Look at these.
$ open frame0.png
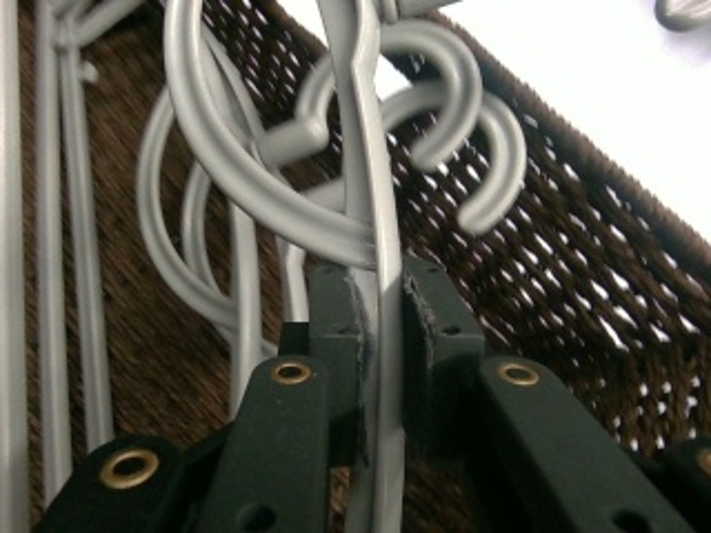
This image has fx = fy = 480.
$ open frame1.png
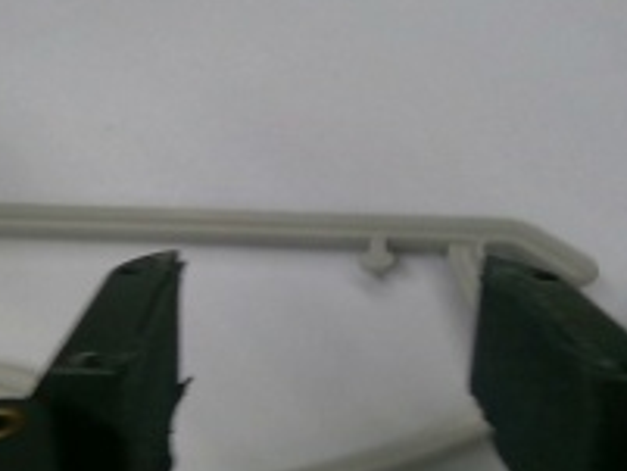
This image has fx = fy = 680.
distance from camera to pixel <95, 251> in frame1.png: 21.5 centimetres
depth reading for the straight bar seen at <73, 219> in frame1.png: 21.7 centimetres
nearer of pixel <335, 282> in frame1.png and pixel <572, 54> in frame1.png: pixel <335, 282> in frame1.png
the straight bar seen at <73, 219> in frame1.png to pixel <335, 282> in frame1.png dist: 8.8 centimetres
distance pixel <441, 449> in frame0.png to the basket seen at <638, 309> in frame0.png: 14.4 centimetres
